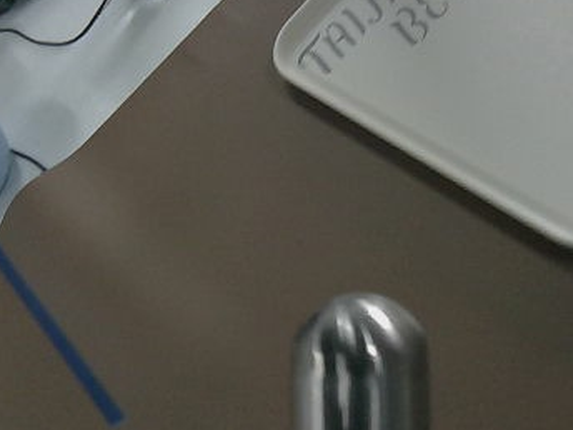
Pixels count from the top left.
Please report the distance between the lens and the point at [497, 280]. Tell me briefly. The estimated depth of the point at [497, 280] from the camera is 380 mm.
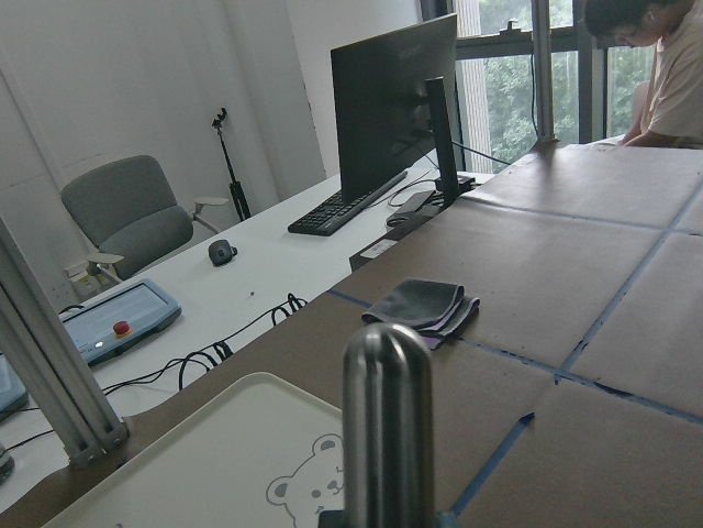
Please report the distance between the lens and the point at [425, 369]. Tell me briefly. The estimated depth of the point at [425, 369] from the camera is 113 mm.
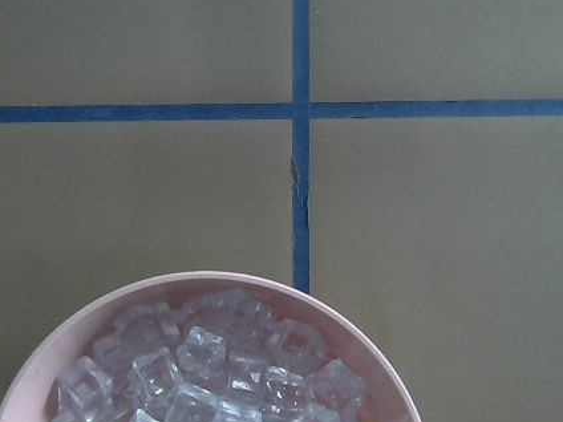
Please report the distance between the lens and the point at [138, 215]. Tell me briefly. The estimated depth of the point at [138, 215] from the camera is 372 mm.
